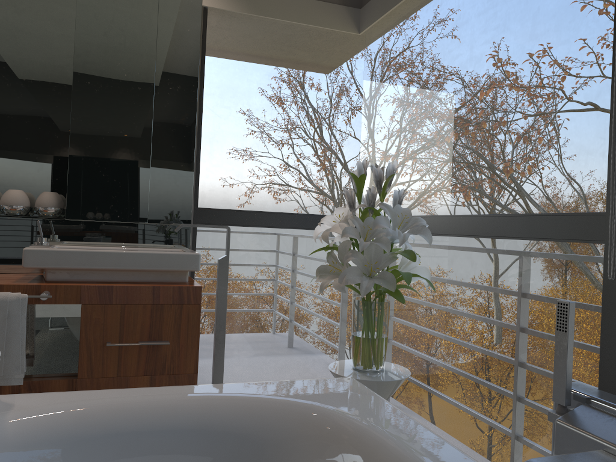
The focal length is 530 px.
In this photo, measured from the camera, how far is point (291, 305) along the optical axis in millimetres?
8896

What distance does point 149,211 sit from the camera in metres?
2.81

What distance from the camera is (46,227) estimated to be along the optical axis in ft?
8.69

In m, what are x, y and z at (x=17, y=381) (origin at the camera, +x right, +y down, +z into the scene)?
(-1.15, 0.62, 2.12)

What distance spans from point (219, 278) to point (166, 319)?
366mm

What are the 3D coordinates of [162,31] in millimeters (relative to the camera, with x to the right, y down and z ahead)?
(-770, -1028, 2827)

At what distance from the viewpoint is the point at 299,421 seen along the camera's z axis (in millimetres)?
1434

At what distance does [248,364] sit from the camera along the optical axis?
7.76 m

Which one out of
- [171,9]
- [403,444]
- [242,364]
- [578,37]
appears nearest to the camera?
[403,444]

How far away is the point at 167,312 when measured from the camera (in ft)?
7.86

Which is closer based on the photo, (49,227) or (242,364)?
(49,227)

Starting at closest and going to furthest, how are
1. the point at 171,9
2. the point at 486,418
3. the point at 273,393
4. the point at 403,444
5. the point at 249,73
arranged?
the point at 403,444, the point at 273,393, the point at 171,9, the point at 486,418, the point at 249,73

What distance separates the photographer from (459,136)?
1206cm

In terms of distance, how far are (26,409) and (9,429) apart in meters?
0.08

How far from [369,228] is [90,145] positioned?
1.60 m

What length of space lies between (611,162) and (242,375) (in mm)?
6754

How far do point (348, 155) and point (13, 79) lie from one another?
382 cm

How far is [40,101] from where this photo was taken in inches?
112

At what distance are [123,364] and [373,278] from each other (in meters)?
1.21

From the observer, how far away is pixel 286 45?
893 cm

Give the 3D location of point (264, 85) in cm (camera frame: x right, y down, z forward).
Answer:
(-47, -151, 575)

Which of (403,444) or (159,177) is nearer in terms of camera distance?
(403,444)

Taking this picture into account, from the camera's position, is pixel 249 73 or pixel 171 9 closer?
pixel 171 9
